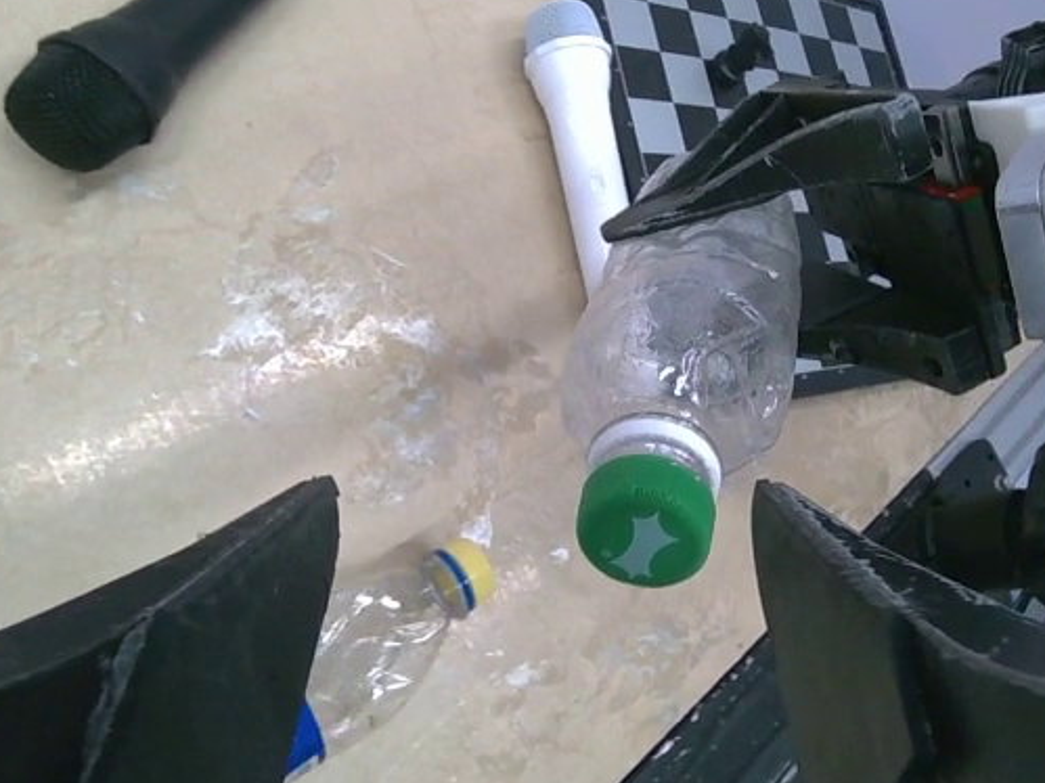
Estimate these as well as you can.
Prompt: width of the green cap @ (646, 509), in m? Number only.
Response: 0.03

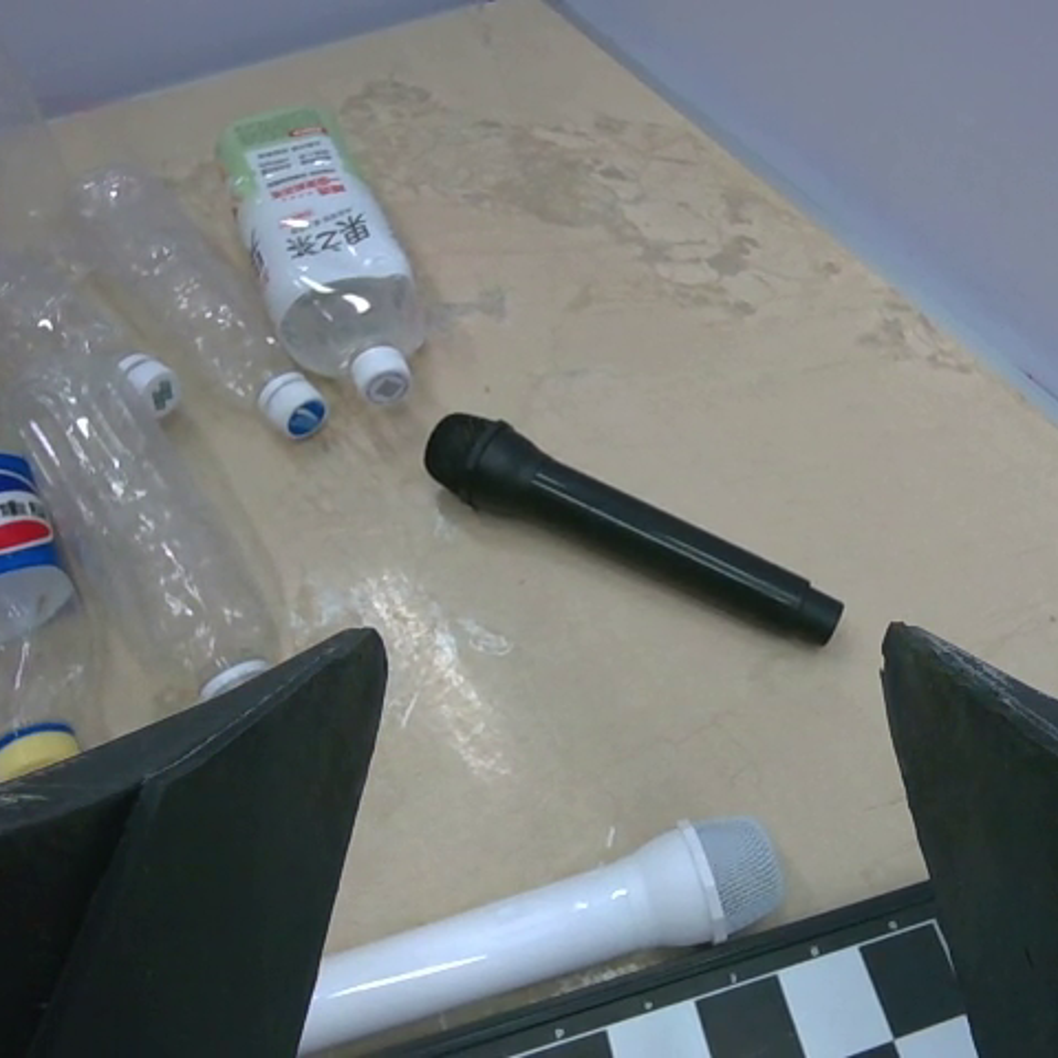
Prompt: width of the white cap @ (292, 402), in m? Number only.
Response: 0.03

